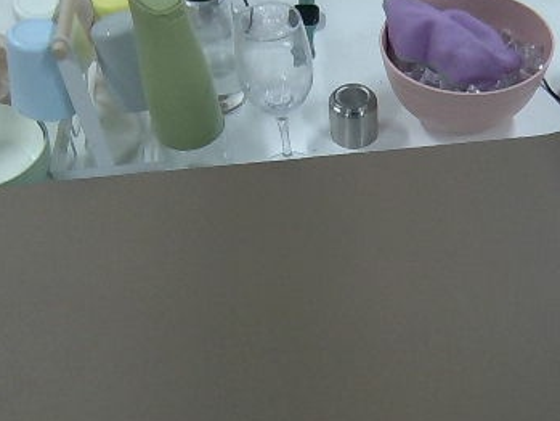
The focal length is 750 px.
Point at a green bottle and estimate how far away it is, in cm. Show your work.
Pixel: (178, 89)
Edge pixels: (140, 73), (203, 55)
Span in the image = √((203 - 140)² + (73 - 55)²) = 66 px
True span ≈ 6.1 cm
Distance from the camera = focal length × true span / span in the image = 750 × 6.1 / 66 = 69.3 cm
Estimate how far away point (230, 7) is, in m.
0.818
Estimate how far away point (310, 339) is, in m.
0.598
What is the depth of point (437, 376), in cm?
57.7
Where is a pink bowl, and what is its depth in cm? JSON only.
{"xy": [442, 110], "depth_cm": 80.4}
